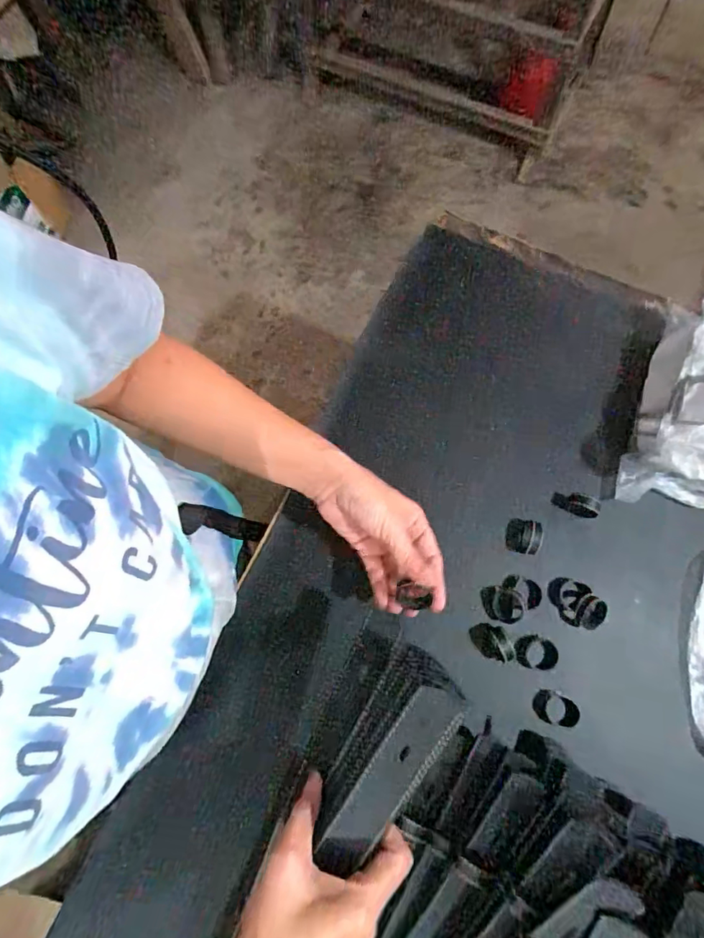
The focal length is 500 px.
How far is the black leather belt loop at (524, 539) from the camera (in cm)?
50.8
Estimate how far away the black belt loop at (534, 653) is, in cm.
46.4
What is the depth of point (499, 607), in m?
0.477
